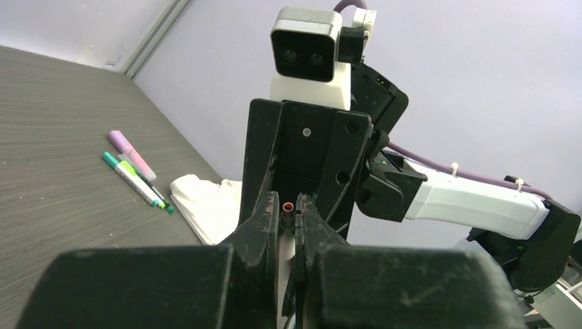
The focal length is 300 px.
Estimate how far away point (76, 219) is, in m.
0.379
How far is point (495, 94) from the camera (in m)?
0.629
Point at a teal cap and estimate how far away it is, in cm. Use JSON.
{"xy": [110, 159], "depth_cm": 49.2}
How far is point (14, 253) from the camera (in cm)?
30.3
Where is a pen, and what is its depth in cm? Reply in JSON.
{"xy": [130, 177], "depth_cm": 49.7}
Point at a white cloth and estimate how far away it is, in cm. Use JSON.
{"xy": [206, 201], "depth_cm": 57.2}
